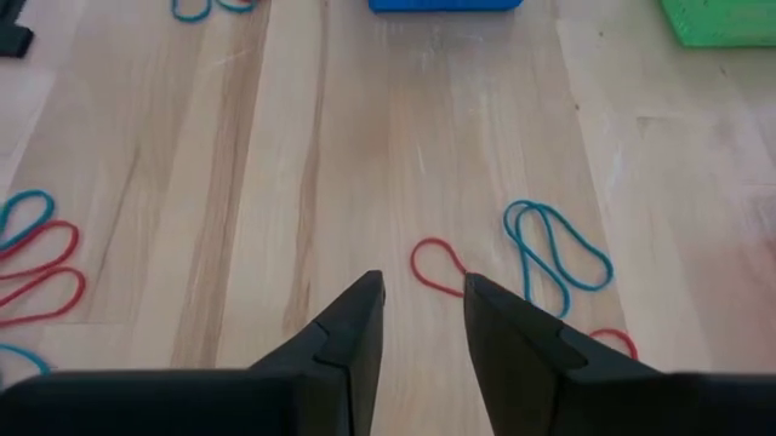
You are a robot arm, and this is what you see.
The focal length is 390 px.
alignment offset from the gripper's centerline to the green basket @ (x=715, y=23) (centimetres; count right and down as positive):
(23.6, -9.1)
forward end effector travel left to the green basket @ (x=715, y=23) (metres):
0.234
